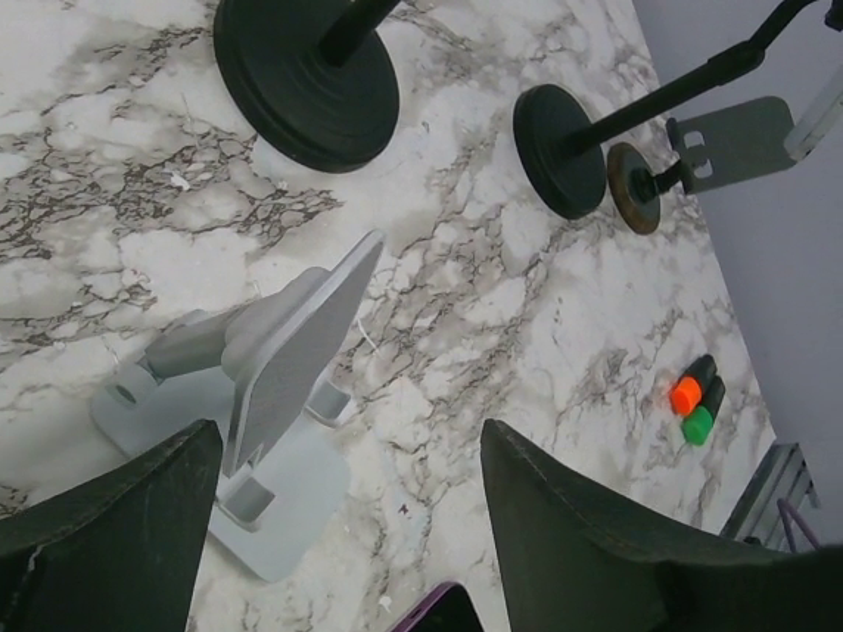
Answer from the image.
1. Could you tell me how far to the left or right the stand near (307, 72) is from the fingers? No need to be exact. Say it as you would aloud.
Twenty-eight millimetres to the left
2. Depth reading at the stand near (307, 72)? No need to be exact. Say it as you would aloud.
Two hundred ninety-four millimetres
